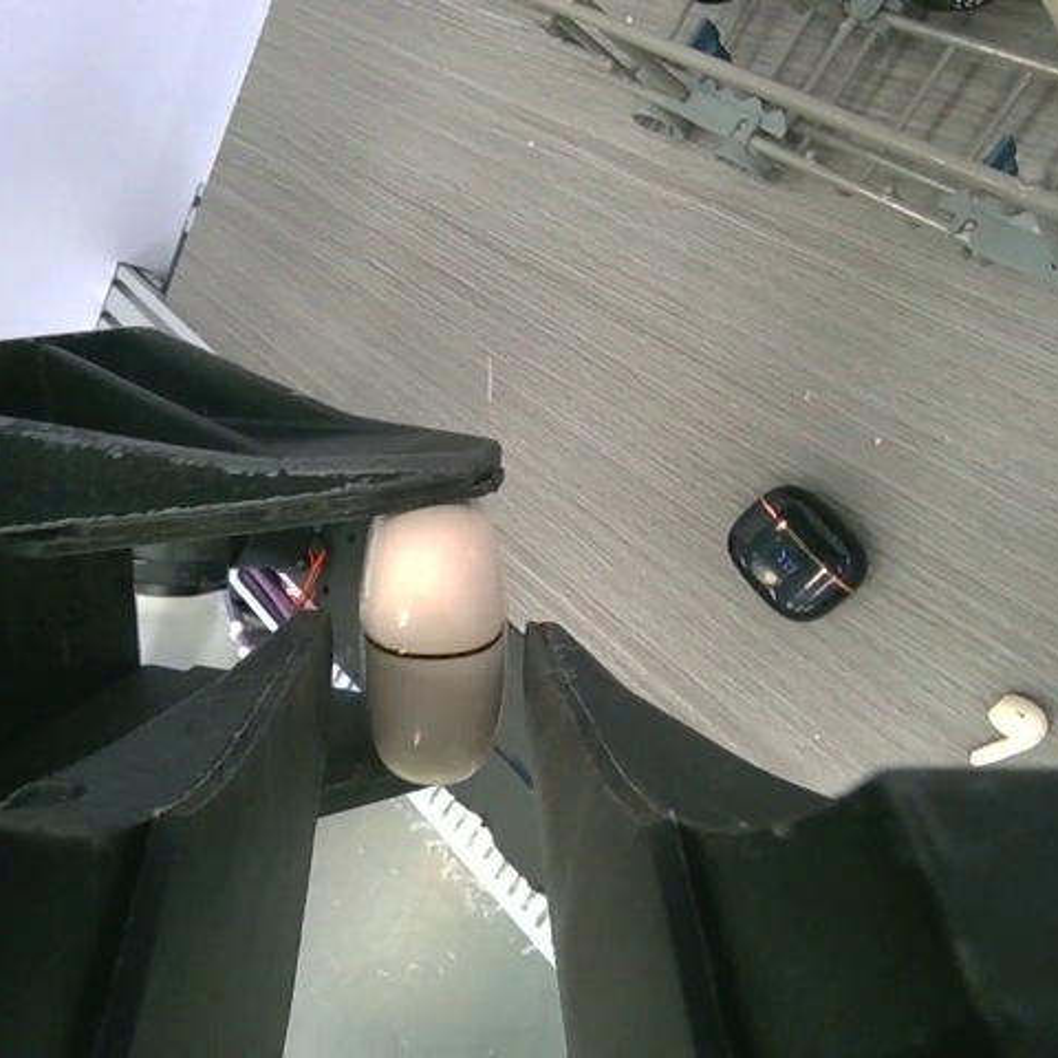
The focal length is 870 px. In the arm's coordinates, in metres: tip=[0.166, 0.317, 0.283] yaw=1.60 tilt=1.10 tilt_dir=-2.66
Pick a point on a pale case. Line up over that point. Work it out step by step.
Pale case: pixel (433, 640)
Where the gripper would land: (423, 632)
Offset right in the picture ≈ 0.018 m
Offset up in the picture ≈ 0.000 m
Picture right, in the arm's axes = (cos(yaw), sin(yaw)) = (cos(1.60), sin(1.60)) = (-0.029, 1.000)
Picture up, in the arm's axes = (-sin(yaw), cos(yaw)) = (-1.000, -0.029)
Move = offset right · picture right + offset up · picture up = 0.018 · (-0.029, 1.000) + 0.000 · (-1.000, -0.029) = (-0.001, 0.018) m
Goal = tip + move = (0.166, 0.317) + (-0.001, 0.018) = (0.165, 0.335) m
Length of the move = √((-0.001)² + 0.018²) = 0.018 m
Lined up to begin with (within 0.02 m)? 0.018 < 0.02, so yes
